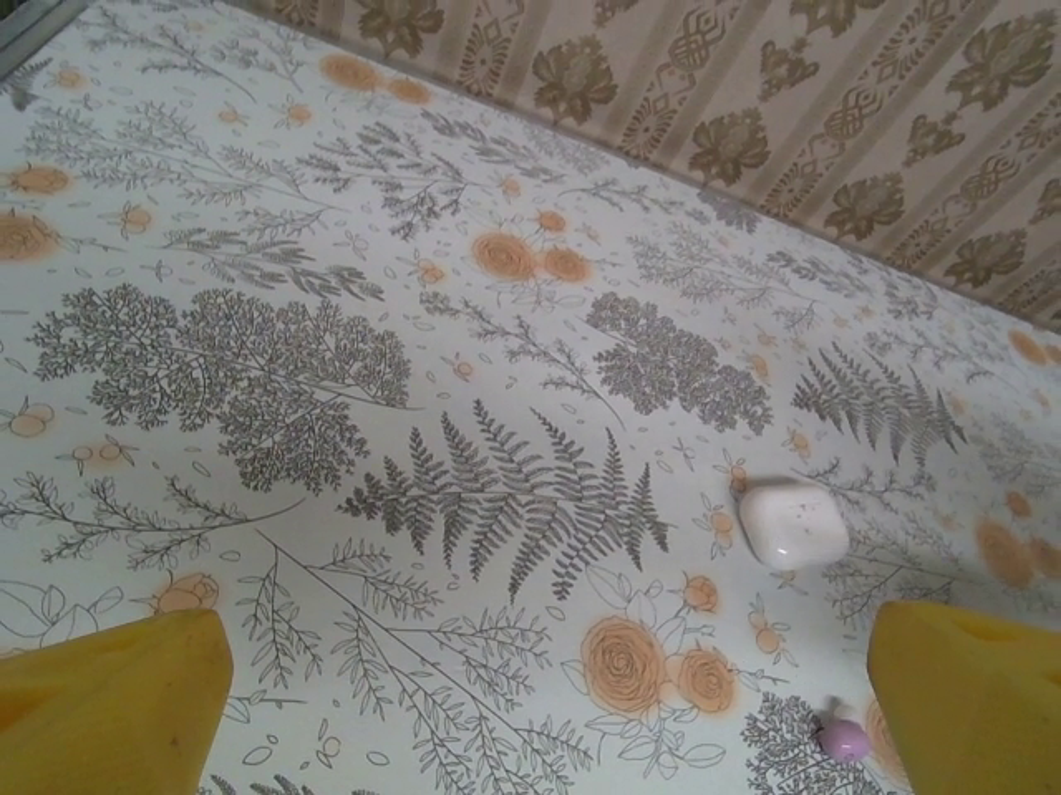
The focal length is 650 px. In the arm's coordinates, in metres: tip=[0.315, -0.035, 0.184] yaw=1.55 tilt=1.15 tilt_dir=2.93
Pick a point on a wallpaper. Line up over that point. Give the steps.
Wallpaper: at (406, 381)
Where the gripper would land: (365, 784)
Gap right in the image ≈ -0.007 m, after correcting for the viewing angle (in raw pixels, the point is right of the landing spot)
Gap up in the image ≈ 0.173 m
Image right, in the arm's axes = (cos(yaw), sin(yaw)) = (cos(1.55), sin(1.55)) = (0.021, 1.000)
Image up, in the arm's axes = (-sin(yaw), cos(yaw)) = (-1.000, 0.021)
Move = gap right · image right + gap up · image up = -0.007 · (0.021, 1.000) + 0.173 · (-1.000, 0.021) = (-0.173, -0.003) m
Target = tip + move = (0.315, -0.035) + (-0.173, -0.003) = (0.142, -0.038) m
Distance to move = √((-0.173)² + (-0.003)²) = 0.173 m
Already lined up (within 0.02 m)? 0.173 ≥ 0.02, so no
